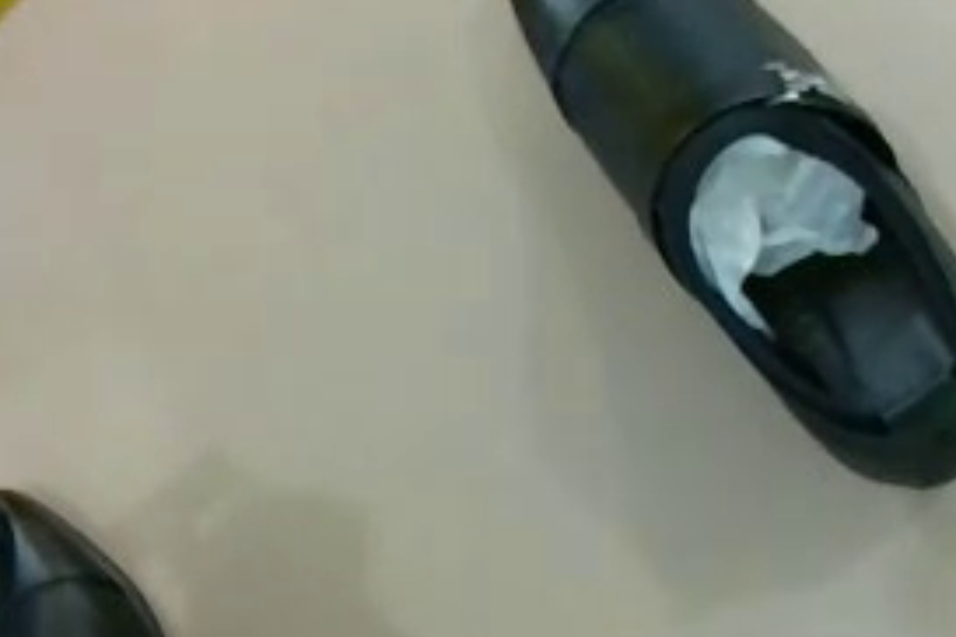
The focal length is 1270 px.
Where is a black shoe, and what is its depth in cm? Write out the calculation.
Position in the image: (670, 68)
Edges: (662, 253), (865, 115)
Size in the image = √((865 − 662)² + (253 − 115)²) = 245 px
Actual size ≈ 7.9 cm
Distance from the camera = focal length × actual size / size in the image = 1270 × 7.9 / 245 = 41.0 cm
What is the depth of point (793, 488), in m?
0.47
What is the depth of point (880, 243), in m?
0.41
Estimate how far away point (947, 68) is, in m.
0.47
